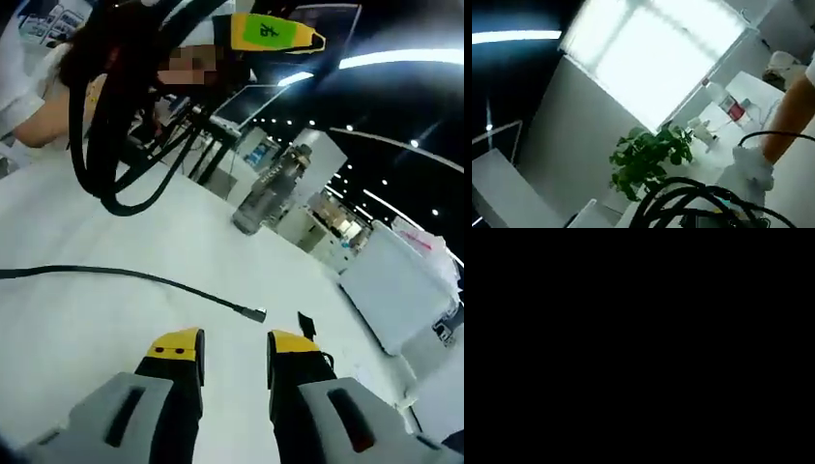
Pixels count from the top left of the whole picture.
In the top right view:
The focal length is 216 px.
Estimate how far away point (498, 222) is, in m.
2.521
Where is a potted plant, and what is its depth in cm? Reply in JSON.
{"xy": [651, 159], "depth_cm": 96.0}
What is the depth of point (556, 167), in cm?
373.6
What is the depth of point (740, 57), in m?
1.952
